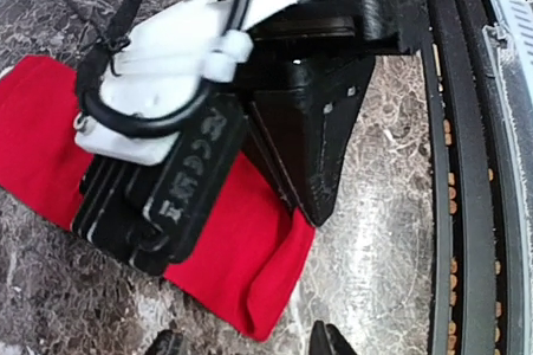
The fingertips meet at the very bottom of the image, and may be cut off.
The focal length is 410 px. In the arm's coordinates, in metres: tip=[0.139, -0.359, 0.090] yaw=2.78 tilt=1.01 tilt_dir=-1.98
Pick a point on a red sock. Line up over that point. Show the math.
Red sock: pixel (242, 270)
Spot straight below the gripper: (234, 354)
Error right in the picture ~ 0.004 m
Error up in the picture ~ 0.038 m
Picture right, in the arm's axes = (cos(yaw), sin(yaw)) = (cos(2.78), sin(2.78)) = (-0.935, 0.354)
Picture up, in the arm's axes = (-sin(yaw), cos(yaw)) = (-0.354, -0.935)
Move = error right * picture right + error up * picture up = 0.004 * (-0.935, 0.354) + 0.038 * (-0.354, -0.935) = (-0.017, -0.034) m
New position = tip + move = (0.139, -0.359) + (-0.017, -0.034) = (0.122, -0.393) m
Distance to move = sqrt((-0.017)**2 + (-0.034)**2) = 0.038 m
Lined up before the move (within 0.02 m)? 0.038 >= 0.02, so no
